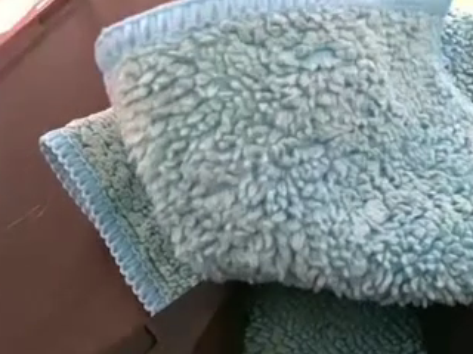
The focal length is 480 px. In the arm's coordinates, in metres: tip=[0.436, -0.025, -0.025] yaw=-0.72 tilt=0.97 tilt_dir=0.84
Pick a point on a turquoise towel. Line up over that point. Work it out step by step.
Turquoise towel: pixel (411, 139)
Going straight down, the gripper lands at: (333, 287)
Error right in the image ≈ 0.014 m
Error up in the image ≈ 0.019 m
Image right, in the arm's axes = (cos(yaw), sin(yaw)) = (cos(-0.72), sin(-0.72)) = (0.752, -0.659)
Image up, in the arm's axes = (-sin(yaw), cos(yaw)) = (0.659, 0.752)
Move = error right × image right + error up × image up = 0.014 × (0.752, -0.659) + 0.019 × (0.659, 0.752) = (0.023, 0.005) m
Goal = tip + move = (0.436, -0.025) + (0.023, 0.005) = (0.459, -0.020) m
Distance to move = √(0.023² + 0.005²) = 0.024 m
Lined up before moving (within 0.02 m)? 0.024 ≥ 0.02, so no
